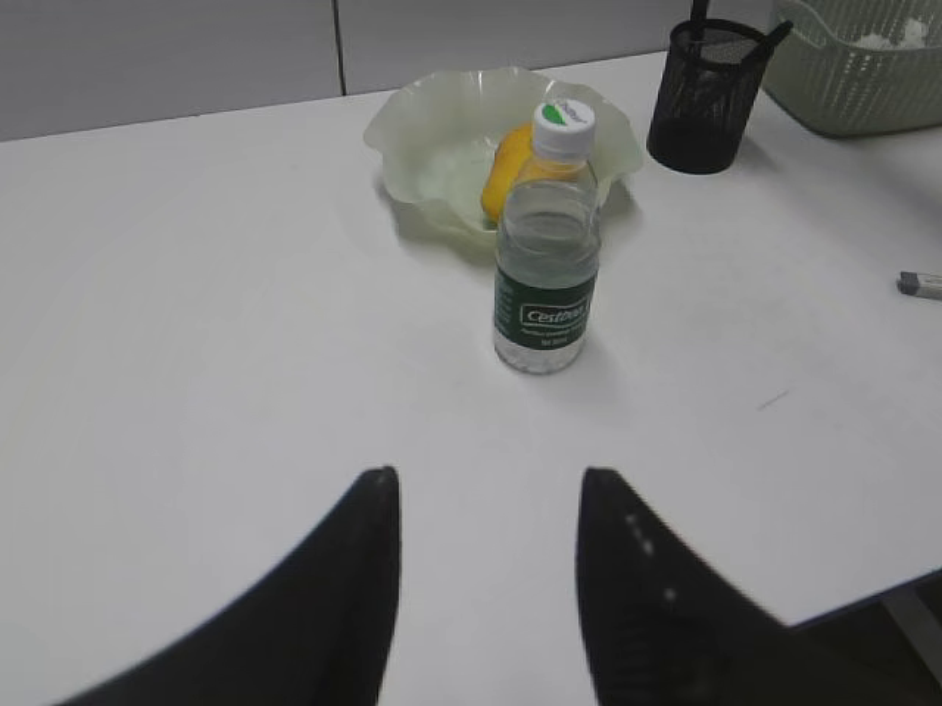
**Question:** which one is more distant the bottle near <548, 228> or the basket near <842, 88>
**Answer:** The basket is further away.

